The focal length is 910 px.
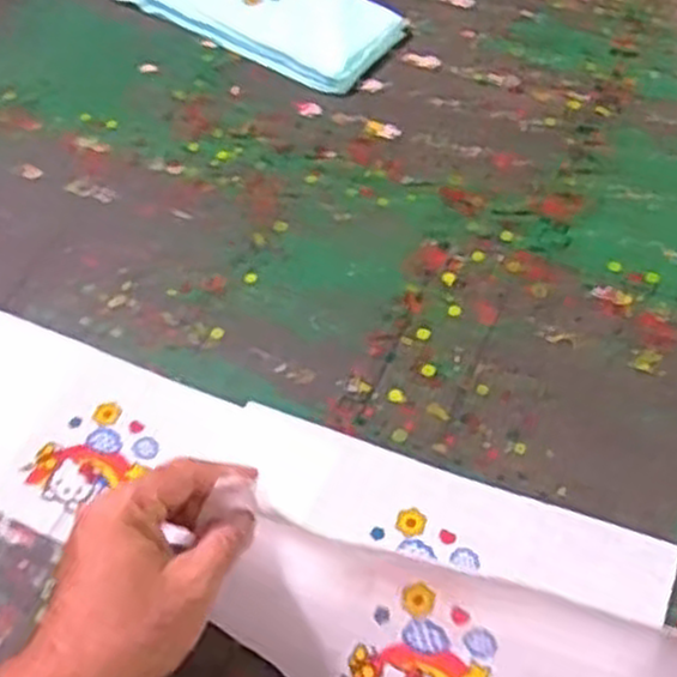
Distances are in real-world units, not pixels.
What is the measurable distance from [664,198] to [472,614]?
0.384 m

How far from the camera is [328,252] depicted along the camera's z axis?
2.340 feet

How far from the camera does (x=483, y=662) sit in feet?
1.703

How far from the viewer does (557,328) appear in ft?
2.176

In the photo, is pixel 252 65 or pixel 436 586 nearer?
pixel 436 586

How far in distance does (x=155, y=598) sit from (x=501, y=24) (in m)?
0.641

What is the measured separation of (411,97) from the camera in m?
0.808

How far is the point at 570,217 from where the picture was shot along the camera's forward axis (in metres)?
0.724

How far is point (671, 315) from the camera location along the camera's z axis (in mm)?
667

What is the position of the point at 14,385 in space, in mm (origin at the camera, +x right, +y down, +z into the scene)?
(-232, 33, 651)

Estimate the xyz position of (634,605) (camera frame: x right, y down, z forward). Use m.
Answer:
(0.174, 0.157, 0.547)

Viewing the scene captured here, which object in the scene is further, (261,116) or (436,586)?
(261,116)

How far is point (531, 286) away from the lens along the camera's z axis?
685mm

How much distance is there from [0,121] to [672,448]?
622 mm

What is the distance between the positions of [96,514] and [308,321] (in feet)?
0.834

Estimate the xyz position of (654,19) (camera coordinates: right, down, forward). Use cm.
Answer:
(29.7, -29.9, 85.4)

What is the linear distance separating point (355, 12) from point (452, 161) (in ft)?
0.657

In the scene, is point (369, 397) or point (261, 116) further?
point (261, 116)

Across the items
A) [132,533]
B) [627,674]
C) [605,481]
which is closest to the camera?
[132,533]

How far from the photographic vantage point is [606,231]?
71.6 centimetres

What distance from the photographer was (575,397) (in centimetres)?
63.0

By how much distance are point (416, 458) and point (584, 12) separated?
19.63 inches

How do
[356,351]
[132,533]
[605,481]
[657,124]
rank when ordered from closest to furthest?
[132,533]
[605,481]
[356,351]
[657,124]
